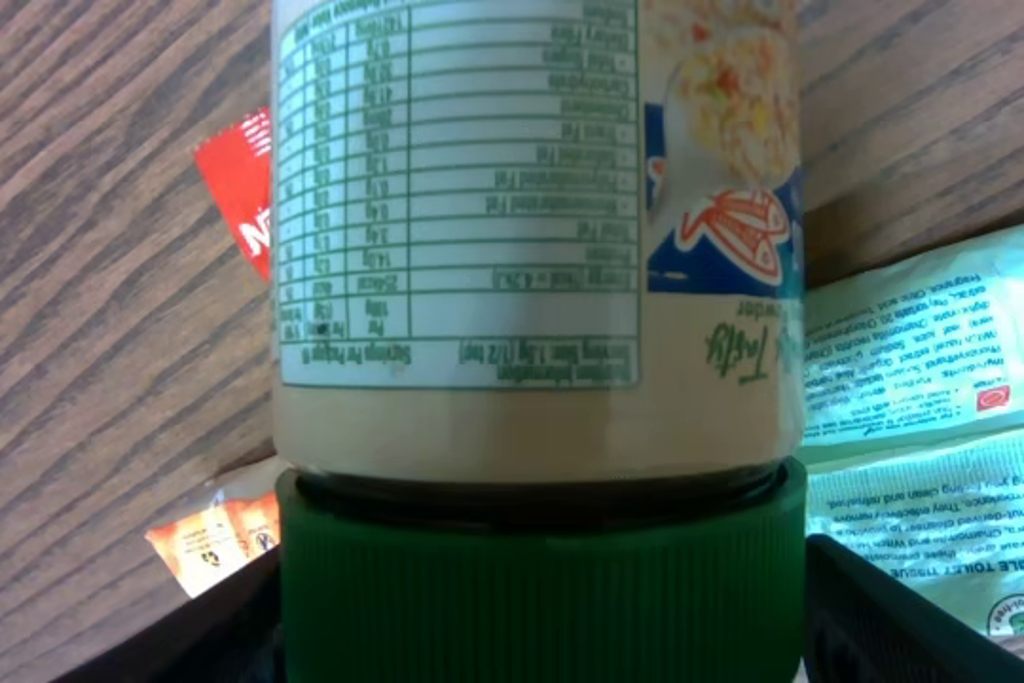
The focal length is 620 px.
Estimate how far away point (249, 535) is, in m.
0.130
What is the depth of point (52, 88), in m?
0.126
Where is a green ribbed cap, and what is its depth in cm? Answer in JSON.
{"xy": [662, 604], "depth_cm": 6.0}
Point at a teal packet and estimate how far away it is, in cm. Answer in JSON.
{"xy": [990, 452], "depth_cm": 10.5}
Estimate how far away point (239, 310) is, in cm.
14.0
